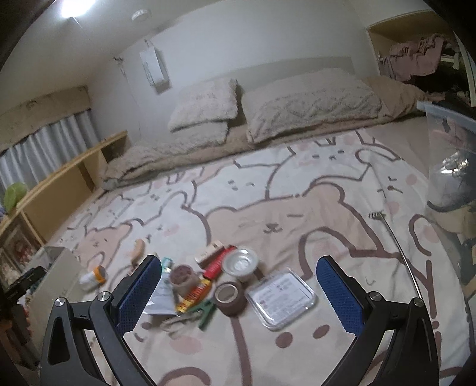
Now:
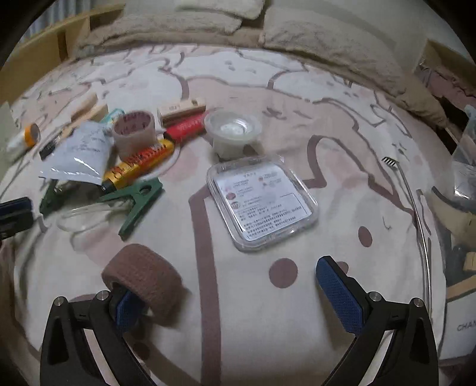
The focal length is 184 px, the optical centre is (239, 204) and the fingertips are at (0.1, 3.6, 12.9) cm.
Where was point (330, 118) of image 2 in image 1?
[318, 204]
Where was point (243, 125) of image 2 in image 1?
[247, 258]
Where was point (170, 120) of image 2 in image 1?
[204, 263]
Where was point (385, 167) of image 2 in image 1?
[370, 223]
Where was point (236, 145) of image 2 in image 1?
[248, 274]
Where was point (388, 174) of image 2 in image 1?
[373, 230]
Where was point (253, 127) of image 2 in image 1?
[252, 258]
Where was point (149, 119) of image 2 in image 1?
[190, 270]
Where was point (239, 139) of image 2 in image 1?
[247, 271]
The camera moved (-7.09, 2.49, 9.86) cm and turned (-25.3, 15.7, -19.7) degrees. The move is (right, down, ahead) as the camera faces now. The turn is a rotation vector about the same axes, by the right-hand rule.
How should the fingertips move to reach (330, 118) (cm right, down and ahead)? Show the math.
In image 1: (318, 204)
Lens distortion: too large to triangulate
Estimated depth ≈ 25.0 cm
Right of the camera ≈ 14.8 cm
Down from the camera ≈ -14.0 cm
From the fingertips = (right, down, depth) - fingertips = (14.8, -14.0, 25.0) - (0.1, 3.6, 12.9) = (14.7, -17.6, 12.1) cm
Is that point where the fingertips would close? no
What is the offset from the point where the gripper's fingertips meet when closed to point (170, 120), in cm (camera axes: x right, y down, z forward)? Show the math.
In image 1: (204, 263)
Lens distortion: too large to triangulate
Estimated depth ≈ 17.7 cm
Right of the camera ≈ -7.6 cm
Down from the camera ≈ -9.2 cm
From the fingertips = (right, down, depth) - fingertips = (-7.6, -9.2, 17.7) - (0.1, 3.6, 12.9) = (-7.7, -12.8, 4.8) cm
Is that point where the fingertips would close? no
